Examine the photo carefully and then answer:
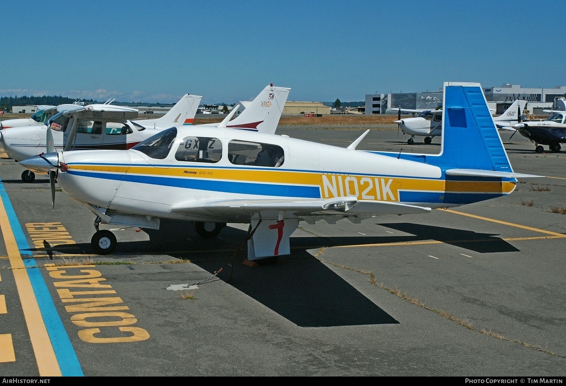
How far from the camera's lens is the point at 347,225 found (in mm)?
11766

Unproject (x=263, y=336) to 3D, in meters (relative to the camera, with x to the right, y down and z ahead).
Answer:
(-0.21, 1.48, 5.61)

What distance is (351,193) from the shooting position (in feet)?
30.3

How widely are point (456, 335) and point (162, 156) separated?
5.08 meters

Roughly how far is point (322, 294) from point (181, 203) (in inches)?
108

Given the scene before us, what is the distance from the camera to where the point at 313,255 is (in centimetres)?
923

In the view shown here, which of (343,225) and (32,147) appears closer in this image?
(343,225)

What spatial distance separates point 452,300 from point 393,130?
62.1m

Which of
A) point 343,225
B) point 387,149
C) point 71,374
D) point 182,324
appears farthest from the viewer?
point 387,149

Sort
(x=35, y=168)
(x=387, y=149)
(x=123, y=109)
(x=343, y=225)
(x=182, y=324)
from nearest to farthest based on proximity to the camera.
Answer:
(x=182, y=324) < (x=35, y=168) < (x=343, y=225) < (x=123, y=109) < (x=387, y=149)

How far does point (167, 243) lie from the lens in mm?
9852

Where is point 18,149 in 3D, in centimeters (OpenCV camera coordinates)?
(-837, -138, 1723)

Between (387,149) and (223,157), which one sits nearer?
(223,157)

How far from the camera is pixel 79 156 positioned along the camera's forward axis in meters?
8.32

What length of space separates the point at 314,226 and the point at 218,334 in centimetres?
629

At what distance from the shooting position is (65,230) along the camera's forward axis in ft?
34.6

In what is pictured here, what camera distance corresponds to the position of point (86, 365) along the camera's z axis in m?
4.72

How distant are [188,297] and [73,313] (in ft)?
4.45

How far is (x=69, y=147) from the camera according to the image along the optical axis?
16141 millimetres

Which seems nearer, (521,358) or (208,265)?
(521,358)

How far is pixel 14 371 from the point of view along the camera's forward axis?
14.8ft

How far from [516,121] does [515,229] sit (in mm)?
37805

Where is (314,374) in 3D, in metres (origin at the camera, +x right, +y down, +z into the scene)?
(0.28, 1.57, 4.71)
